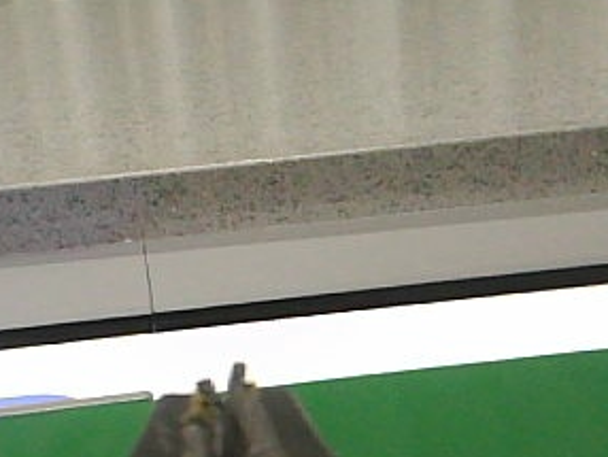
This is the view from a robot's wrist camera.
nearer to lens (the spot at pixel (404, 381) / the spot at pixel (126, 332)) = spot at pixel (404, 381)
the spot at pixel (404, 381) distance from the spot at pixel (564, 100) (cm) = 28.1
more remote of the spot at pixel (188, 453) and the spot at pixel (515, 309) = spot at pixel (515, 309)
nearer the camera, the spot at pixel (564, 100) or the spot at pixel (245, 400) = spot at pixel (245, 400)
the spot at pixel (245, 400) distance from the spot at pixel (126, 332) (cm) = 48.9
